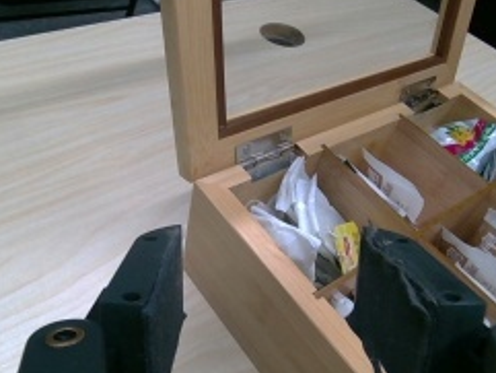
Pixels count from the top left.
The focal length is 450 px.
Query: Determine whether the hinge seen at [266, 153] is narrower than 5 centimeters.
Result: Yep.
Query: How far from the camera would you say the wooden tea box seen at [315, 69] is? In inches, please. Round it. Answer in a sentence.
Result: The z-distance from the camera to the wooden tea box seen at [315, 69] is 17 inches.
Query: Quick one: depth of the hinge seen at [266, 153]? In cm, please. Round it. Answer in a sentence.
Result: The estimated depth of the hinge seen at [266, 153] from the camera is 24 centimeters.
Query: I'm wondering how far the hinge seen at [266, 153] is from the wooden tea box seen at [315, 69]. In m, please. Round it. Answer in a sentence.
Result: distance from the wooden tea box seen at [315, 69] to the hinge seen at [266, 153] is roughly 0.24 meters
